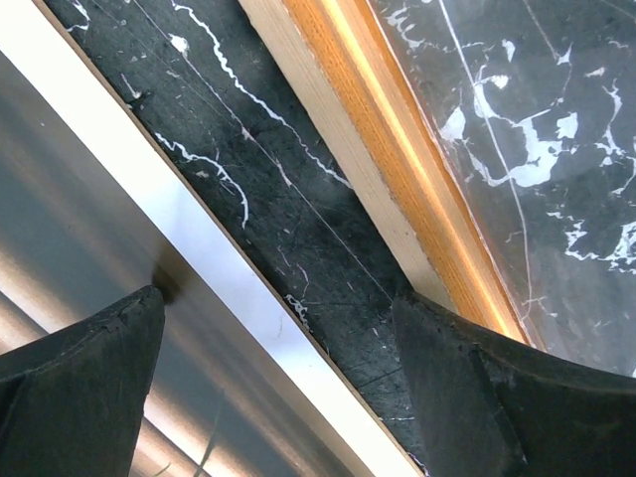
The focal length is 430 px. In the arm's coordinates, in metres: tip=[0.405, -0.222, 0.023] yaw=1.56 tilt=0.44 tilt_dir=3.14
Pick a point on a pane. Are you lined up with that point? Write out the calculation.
Pane: pixel (558, 84)
Spot straight below the gripper: (276, 289)
Error right in the picture ≈ 0.081 m
Error up in the picture ≈ 0.069 m
Picture right, in the arm's axes = (cos(yaw), sin(yaw)) = (cos(1.56), sin(1.56)) = (0.011, 1.000)
Picture up, in the arm's axes = (-sin(yaw), cos(yaw)) = (-1.000, 0.011)
Move = error right · picture right + error up · picture up = 0.081 · (0.011, 1.000) + 0.069 · (-1.000, 0.011) = (-0.068, 0.082) m
New position = tip + move = (0.405, -0.222) + (-0.068, 0.082) = (0.337, -0.140) m
Length of the move = √((-0.068)² + 0.082²) = 0.107 m
Lined up (within 0.02 m)? 0.107 ≥ 0.02, so no
